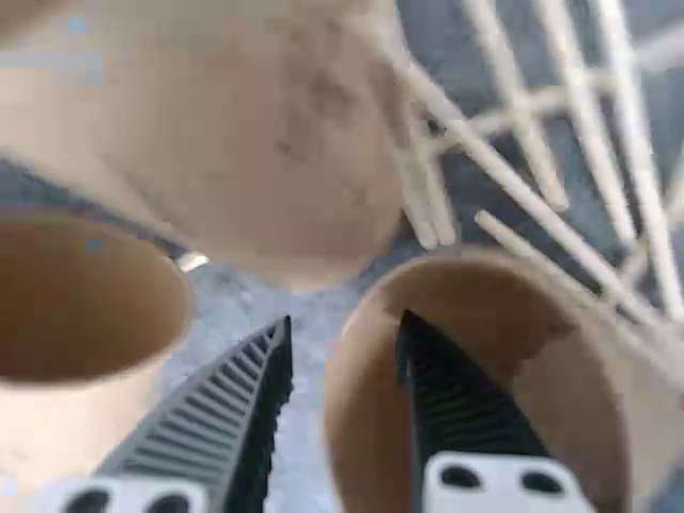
The point at (576, 45) is how far from the camera (centimetres)? Just the number.

13.8

Need depth of the point at (441, 182) from the camera. Give it in centimetres. Just the number.

15.7

Is the point at (599, 314) out past 10cm from the camera? (Y/N)

Y

What's the depth of the point at (199, 337) in this frame (centimetres)? Just the number.

18.7

What distance is the point at (661, 342) from the camera at (centimetres)? Just the number.

16.5

Quick one: depth of the point at (554, 492) (centimetres)? Just the number.

7.3

